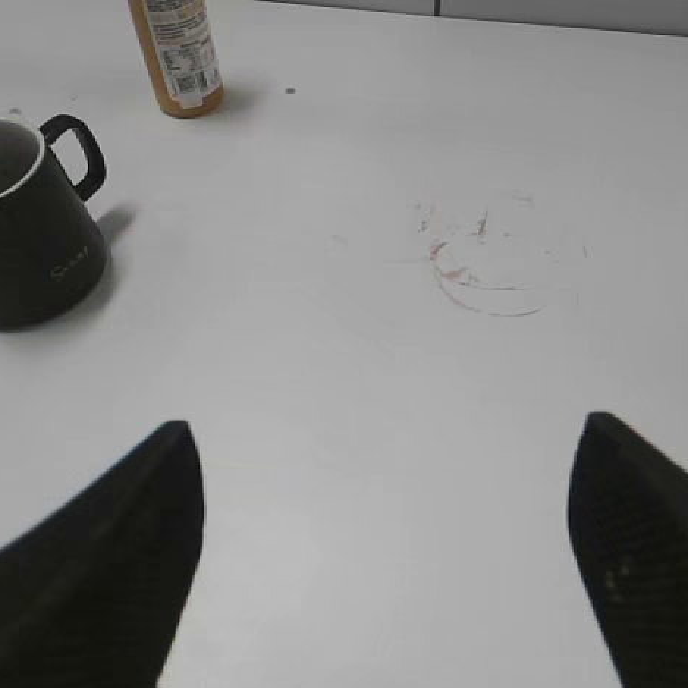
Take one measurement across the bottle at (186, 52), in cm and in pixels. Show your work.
Real span ≈ 4.8 cm
Edges: (145, 62), (212, 47)
Span in the image = √((212 - 145)² + (62 - 47)²) = 69 px
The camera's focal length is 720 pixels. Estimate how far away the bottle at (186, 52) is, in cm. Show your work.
Depth = focal length × real span / span in the image = 720 × 4.8 / 69 = 50.1 cm
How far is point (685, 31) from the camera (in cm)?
60.8
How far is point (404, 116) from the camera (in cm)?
54.1
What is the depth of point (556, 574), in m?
0.320
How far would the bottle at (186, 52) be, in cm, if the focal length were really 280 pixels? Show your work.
Depth = focal length × real span / span in the image = 280 × 4.8 / 69 = 19.5 cm
